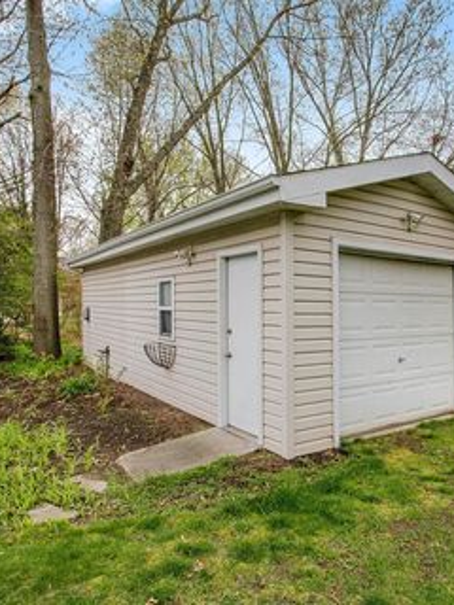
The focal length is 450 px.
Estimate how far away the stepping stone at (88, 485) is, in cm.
402.0
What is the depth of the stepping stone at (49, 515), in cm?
341.2
